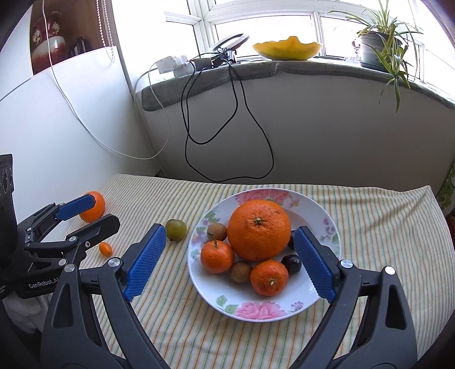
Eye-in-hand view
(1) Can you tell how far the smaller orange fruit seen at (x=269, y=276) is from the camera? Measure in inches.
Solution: 5.7
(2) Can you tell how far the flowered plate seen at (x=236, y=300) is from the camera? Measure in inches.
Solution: 5.7
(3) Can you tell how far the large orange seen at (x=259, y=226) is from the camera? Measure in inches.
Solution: 6.7
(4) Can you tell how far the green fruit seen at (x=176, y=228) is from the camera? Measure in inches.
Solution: 9.1
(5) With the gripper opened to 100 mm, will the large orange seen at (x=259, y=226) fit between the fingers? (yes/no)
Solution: Yes.
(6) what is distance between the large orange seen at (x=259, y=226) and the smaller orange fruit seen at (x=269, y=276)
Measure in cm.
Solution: 5.2
